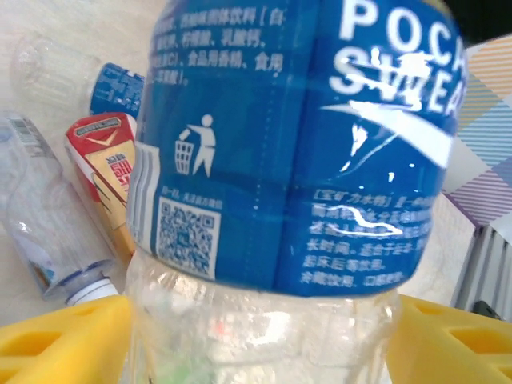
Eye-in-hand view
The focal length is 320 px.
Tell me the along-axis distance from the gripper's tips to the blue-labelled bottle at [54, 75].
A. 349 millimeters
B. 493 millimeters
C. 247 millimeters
C.
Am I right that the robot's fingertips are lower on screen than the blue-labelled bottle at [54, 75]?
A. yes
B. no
A.
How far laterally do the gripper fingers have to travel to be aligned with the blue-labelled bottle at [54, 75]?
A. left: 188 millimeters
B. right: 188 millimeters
A.
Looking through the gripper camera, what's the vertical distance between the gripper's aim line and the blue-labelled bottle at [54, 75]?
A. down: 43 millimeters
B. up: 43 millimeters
B.
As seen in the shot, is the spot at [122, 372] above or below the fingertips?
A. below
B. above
A.
